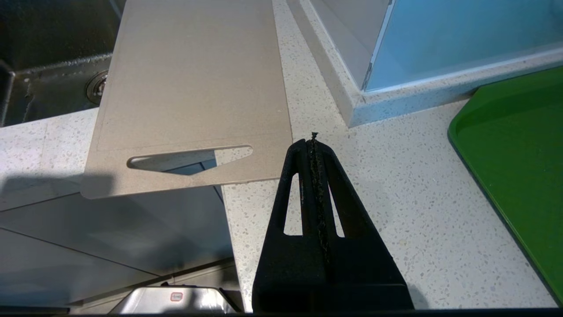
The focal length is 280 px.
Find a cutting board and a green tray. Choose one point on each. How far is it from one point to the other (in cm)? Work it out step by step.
Cutting board: pixel (194, 97), depth ≈ 39.9 cm
Green tray: pixel (505, 132), depth ≈ 37.3 cm
Offset across the image ≈ 42.7 cm
Depth offset = 39.9 − 37.3 = 2.6 cm
Total distance = √(offset across the image² + depth offset²) = √(42.7² + 2.6²) = 42.8 cm
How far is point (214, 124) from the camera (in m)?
0.378
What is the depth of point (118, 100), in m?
0.399
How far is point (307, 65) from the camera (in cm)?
42.4
